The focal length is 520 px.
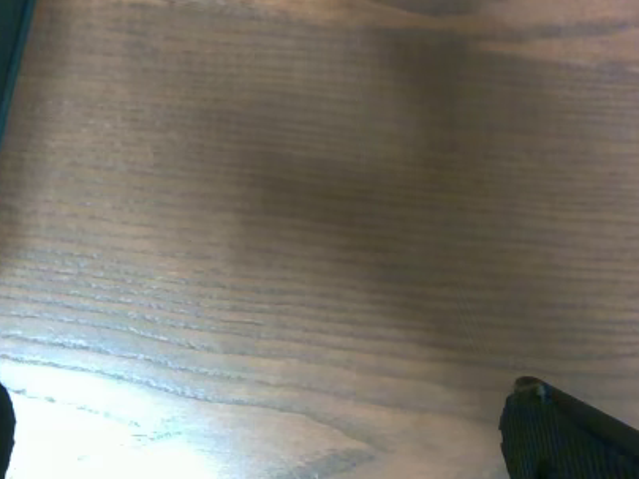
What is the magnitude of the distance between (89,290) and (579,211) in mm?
216

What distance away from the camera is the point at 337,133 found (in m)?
0.227

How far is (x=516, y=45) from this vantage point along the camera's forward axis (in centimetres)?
24.6

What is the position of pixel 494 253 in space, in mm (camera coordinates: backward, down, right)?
(-235, 6, 75)

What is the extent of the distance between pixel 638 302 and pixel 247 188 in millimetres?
178

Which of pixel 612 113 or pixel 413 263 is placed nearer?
pixel 413 263

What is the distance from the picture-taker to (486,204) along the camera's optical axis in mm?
236

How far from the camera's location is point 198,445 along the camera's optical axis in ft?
0.671

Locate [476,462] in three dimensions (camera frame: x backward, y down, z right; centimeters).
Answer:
(-22.5, 9.3, 6.4)

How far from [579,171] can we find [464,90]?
2.48 inches

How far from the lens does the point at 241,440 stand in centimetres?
20.8

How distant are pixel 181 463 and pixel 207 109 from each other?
148 mm

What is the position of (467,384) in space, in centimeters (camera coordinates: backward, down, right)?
(-22.7, 6.1, 6.1)

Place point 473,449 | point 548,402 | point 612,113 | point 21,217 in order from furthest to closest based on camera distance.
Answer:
1. point 612,113
2. point 473,449
3. point 21,217
4. point 548,402

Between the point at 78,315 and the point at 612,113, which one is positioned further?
the point at 612,113

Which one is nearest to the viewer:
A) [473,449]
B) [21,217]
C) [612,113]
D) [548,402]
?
[548,402]

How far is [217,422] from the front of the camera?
20.7 cm

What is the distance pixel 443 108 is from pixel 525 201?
0.180 feet

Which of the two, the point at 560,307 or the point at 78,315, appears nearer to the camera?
the point at 78,315

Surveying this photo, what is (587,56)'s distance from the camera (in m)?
0.252

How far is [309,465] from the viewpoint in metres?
0.212

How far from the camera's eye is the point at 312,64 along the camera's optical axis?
22.7 centimetres

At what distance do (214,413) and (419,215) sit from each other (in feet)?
0.395
